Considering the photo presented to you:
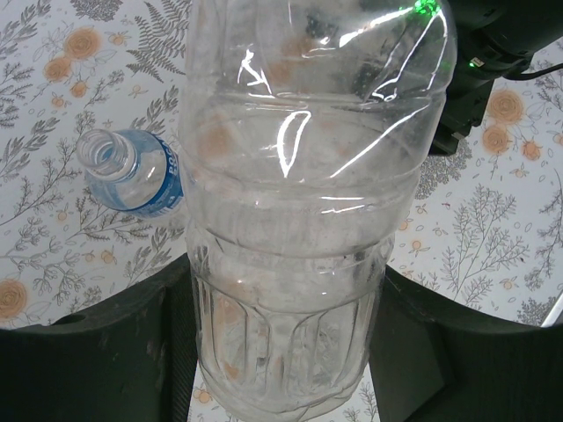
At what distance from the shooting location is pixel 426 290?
0.308 feet

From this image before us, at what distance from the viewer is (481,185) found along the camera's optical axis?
14.13 inches

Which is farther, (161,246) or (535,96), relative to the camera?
(535,96)

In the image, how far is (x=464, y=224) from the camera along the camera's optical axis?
1.153 feet

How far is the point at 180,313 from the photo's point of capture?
4.25 inches

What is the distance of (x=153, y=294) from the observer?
0.094 meters

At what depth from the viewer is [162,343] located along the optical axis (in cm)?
9.3

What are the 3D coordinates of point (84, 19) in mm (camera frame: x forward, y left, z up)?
(405, 231, 228)

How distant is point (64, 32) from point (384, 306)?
18.83 inches

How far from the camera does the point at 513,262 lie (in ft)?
1.127

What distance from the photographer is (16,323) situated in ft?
1.119

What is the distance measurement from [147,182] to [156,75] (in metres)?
0.207

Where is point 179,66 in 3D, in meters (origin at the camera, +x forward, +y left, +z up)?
(0.391, 0.113, 0.166)

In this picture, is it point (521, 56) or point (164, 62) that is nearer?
point (521, 56)

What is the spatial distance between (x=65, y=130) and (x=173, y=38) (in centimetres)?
16.1

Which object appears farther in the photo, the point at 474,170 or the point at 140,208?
the point at 474,170

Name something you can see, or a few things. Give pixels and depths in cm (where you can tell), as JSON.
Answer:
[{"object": "blue-labelled bottle", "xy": [142, 180], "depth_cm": 23.7}, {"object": "colourless bottle", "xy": [299, 221]}]

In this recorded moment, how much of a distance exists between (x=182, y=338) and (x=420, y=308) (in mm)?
73
